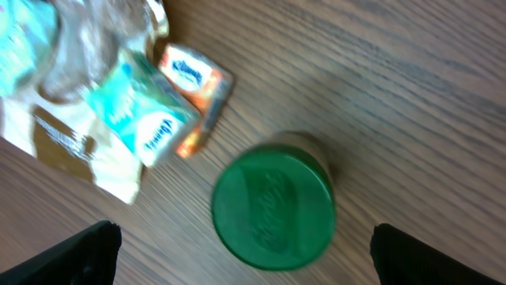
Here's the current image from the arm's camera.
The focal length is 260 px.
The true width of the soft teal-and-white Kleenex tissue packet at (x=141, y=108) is 7 cm.
